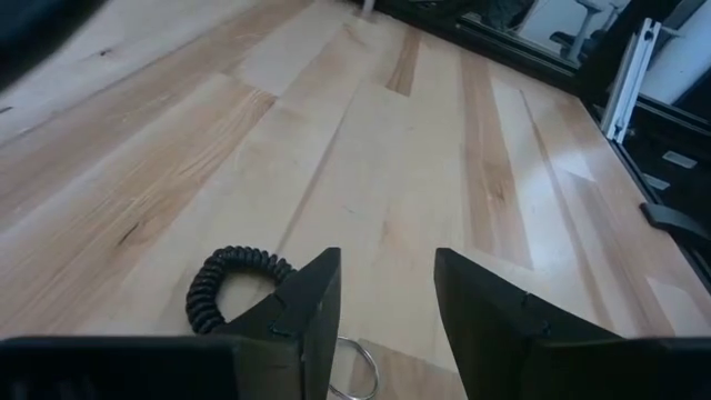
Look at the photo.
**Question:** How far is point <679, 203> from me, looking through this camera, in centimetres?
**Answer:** approximately 55.7 cm

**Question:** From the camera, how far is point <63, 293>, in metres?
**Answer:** approximately 0.120 m

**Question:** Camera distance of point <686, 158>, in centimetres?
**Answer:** approximately 51.4 cm

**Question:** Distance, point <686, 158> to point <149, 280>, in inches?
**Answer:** approximately 26.6 in

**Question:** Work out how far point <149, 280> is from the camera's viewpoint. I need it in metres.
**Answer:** approximately 0.132 m

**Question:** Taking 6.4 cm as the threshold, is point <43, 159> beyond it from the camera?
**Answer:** yes

